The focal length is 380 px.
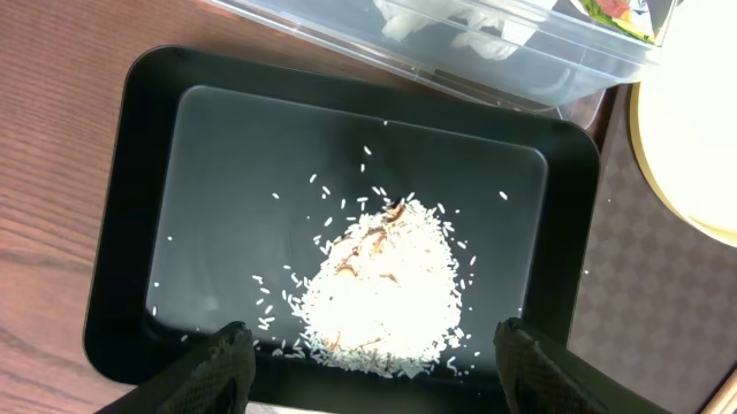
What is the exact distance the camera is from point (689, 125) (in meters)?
0.26

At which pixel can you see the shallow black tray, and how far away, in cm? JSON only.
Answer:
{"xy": [151, 137], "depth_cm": 22.2}

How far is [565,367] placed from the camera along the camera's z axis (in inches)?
2.63

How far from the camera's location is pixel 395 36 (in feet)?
0.75

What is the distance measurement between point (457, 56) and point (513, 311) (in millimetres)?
171

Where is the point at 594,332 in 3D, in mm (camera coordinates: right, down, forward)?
(156, 87, 259)

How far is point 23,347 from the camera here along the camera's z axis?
0.24 meters

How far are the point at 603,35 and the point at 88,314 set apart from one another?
0.926 feet

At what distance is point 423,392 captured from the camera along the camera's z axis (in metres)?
0.24

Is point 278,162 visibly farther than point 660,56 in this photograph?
Yes

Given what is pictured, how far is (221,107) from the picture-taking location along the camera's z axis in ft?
0.79

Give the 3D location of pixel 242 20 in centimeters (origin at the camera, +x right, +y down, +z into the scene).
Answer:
(-8.3, -12.2, 24.0)

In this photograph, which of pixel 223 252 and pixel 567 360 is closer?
pixel 567 360

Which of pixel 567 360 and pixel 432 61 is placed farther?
pixel 432 61

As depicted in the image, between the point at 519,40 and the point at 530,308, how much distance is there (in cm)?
17.1

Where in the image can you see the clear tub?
(462,46)

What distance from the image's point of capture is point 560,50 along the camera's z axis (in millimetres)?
168

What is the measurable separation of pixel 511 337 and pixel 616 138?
0.756ft

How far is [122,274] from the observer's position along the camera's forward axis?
0.717 ft
